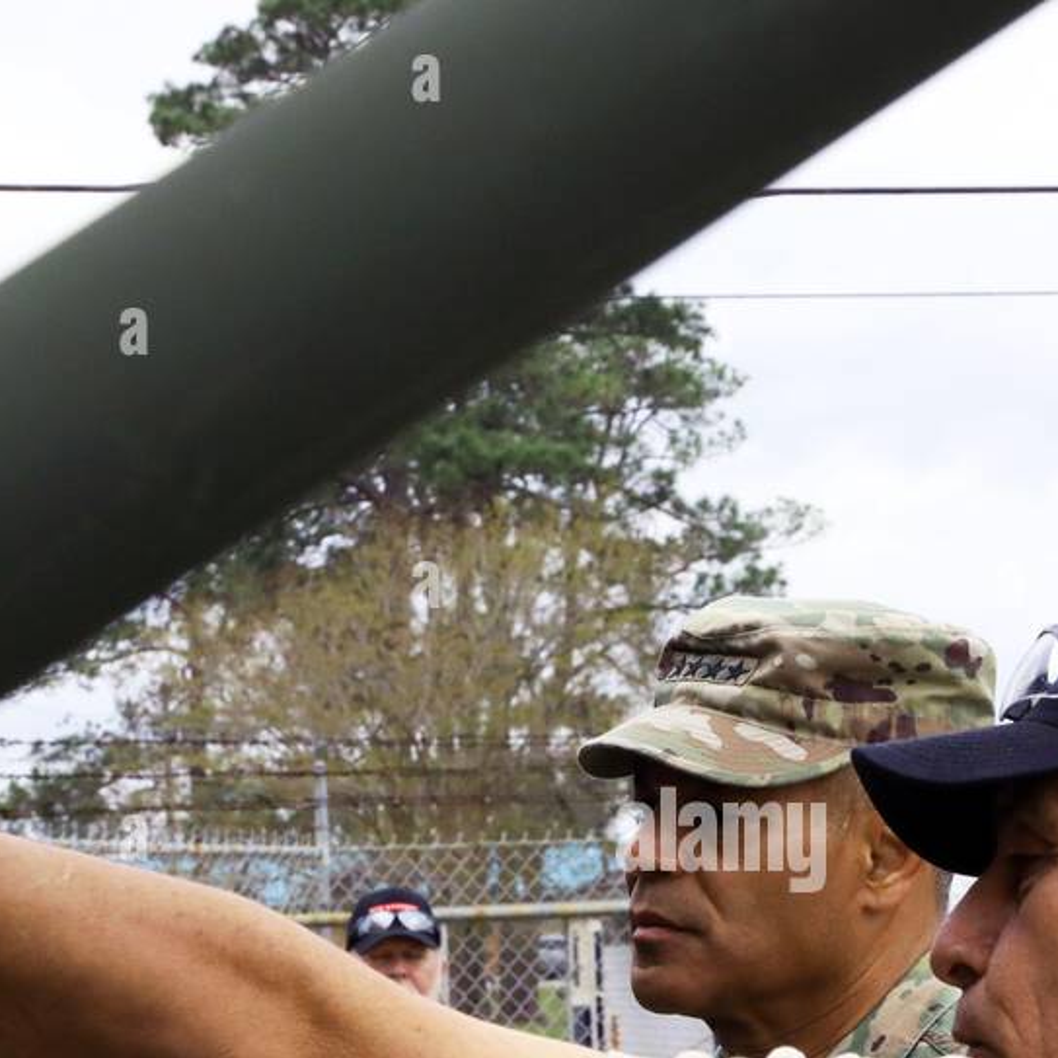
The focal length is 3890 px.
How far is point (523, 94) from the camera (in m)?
1.148
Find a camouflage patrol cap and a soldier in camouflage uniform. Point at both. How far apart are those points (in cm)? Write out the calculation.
Camouflage patrol cap: at (797, 692), depth: about 228.5 cm
Soldier in camouflage uniform: at (755, 969), depth: about 226.4 cm
Difference across the image: about 16.4 cm
Depth difference = 228.5 - 226.4 = 2.1 cm
Total distance = sqrt(difference across the image^2 + depth difference^2) = sqrt(16.4^2 + 2.1^2) = 16.5 cm
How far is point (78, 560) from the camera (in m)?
1.141
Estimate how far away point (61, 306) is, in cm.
114.1
